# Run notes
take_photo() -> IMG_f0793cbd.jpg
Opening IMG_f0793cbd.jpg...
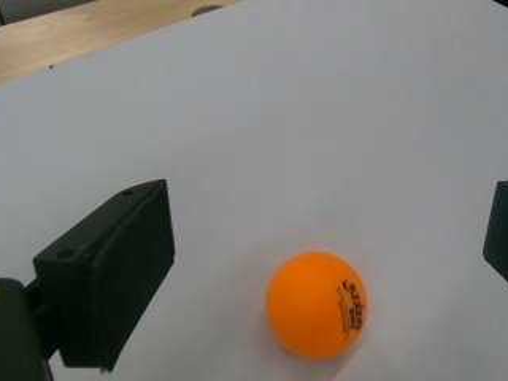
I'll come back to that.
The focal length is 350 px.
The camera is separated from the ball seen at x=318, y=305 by 12 centimeters.
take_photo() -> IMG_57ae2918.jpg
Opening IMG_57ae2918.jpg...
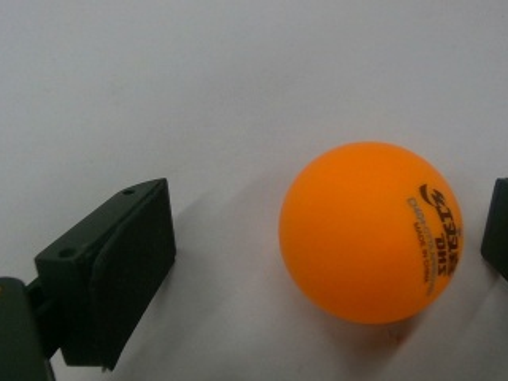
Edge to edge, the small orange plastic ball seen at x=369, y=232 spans 4 centimeters.
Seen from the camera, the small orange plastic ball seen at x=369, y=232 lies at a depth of 6 centimeters.
